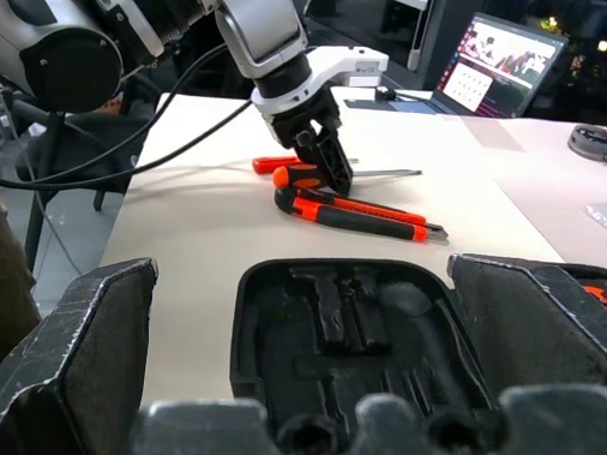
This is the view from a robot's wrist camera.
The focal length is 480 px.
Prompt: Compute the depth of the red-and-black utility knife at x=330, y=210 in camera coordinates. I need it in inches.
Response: Its depth is about 15.7 in.

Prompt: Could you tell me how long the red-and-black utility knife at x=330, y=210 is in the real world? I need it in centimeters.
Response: I'd say 15.1 cm.

